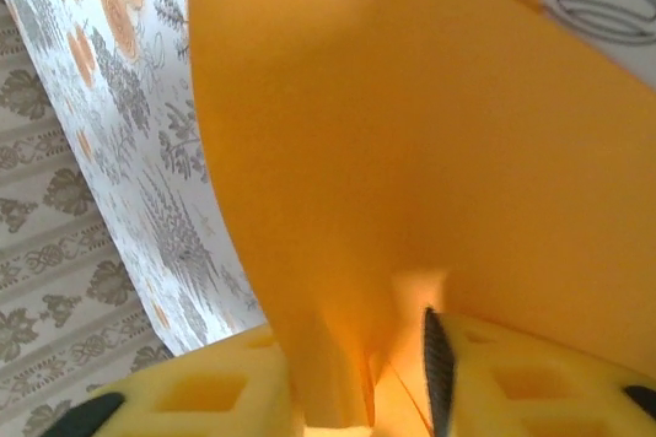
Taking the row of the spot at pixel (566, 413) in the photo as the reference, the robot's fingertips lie above it.
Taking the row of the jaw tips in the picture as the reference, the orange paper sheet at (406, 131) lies above it.
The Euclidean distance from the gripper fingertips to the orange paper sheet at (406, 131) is 4.1 cm.
